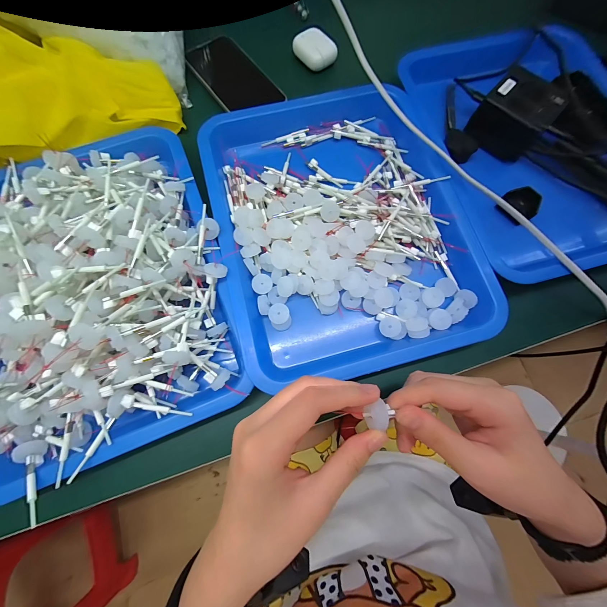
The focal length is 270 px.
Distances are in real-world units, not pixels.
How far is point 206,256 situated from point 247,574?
0.243 m

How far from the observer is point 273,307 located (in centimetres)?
27.0

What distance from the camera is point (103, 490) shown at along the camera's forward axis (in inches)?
9.66

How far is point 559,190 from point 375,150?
9.26 inches

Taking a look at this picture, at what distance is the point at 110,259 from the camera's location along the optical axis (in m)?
0.226

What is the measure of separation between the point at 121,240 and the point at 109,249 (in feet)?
0.039

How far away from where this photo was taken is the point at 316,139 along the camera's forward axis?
33.9 centimetres

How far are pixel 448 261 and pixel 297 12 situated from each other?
43.8 cm

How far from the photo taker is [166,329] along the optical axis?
23.1 cm

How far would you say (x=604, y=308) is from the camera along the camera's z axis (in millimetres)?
277

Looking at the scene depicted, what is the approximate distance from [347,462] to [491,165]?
0.390 m

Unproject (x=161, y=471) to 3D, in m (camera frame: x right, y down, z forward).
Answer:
(-0.153, 0.181, 0.286)

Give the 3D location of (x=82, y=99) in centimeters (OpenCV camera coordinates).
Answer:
(-25.1, -23.2, 30.3)

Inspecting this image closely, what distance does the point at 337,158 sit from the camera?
335 mm

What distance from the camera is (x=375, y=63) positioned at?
0.539m

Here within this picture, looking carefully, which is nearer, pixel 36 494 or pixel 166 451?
pixel 36 494

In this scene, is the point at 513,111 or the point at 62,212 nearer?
the point at 62,212

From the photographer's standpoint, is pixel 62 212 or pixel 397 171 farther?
pixel 397 171

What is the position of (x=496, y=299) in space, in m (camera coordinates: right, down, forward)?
(0.190, -0.004, 0.261)

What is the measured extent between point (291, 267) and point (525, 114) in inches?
12.48

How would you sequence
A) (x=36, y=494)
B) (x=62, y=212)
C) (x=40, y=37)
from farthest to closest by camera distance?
(x=40, y=37) → (x=62, y=212) → (x=36, y=494)

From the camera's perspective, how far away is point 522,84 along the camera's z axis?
303 mm

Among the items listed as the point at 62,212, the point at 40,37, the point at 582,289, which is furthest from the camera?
the point at 40,37
